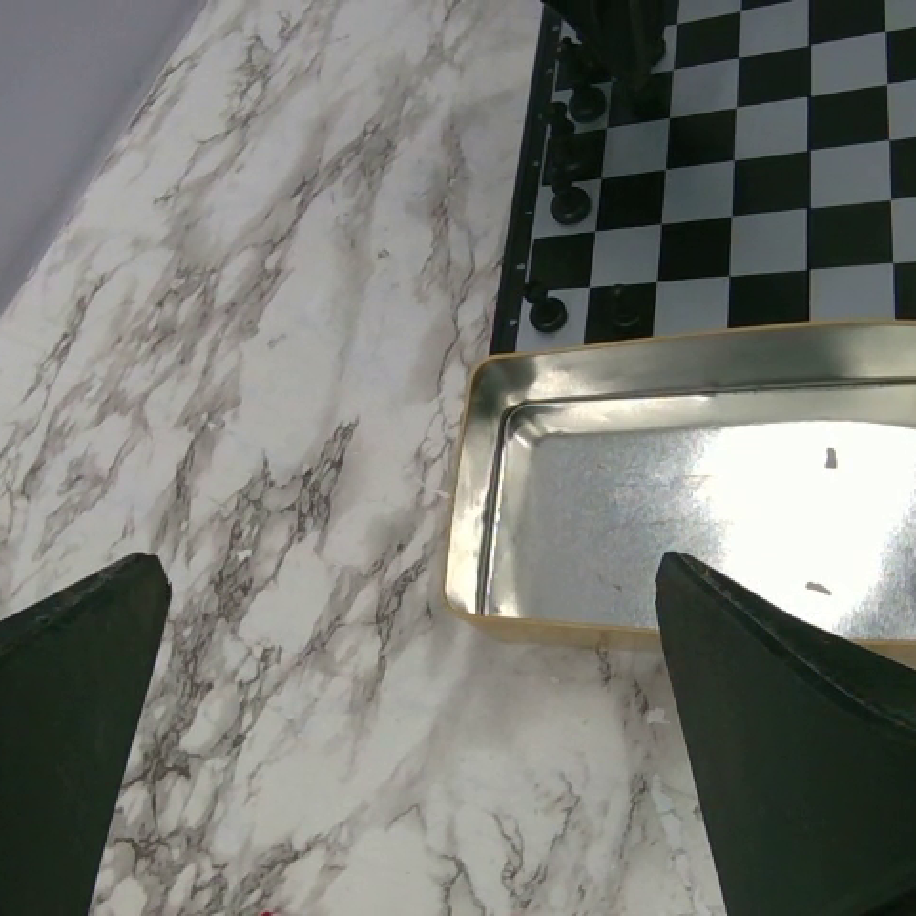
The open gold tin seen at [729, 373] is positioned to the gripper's right.
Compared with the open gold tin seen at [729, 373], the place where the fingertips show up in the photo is lower.
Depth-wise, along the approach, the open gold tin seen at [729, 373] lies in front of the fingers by 7 in.
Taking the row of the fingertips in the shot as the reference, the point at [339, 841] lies below it.
